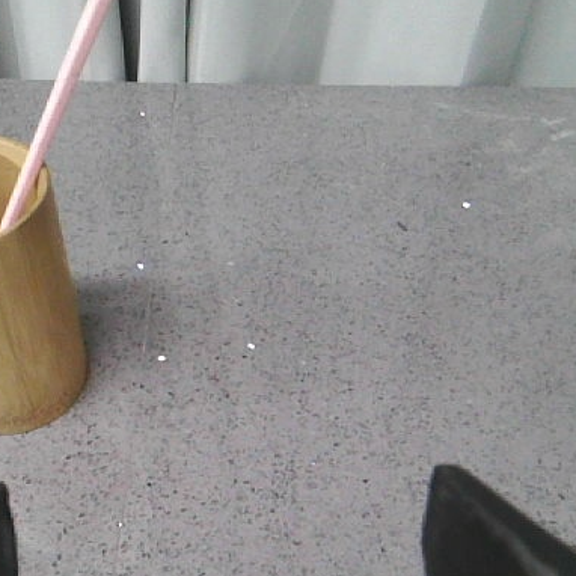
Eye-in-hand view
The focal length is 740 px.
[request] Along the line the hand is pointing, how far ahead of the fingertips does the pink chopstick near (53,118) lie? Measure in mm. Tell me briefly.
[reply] 229 millimetres more.
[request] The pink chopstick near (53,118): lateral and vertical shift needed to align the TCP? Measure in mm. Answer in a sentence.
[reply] Translate 73 millimetres left and 43 millimetres up.
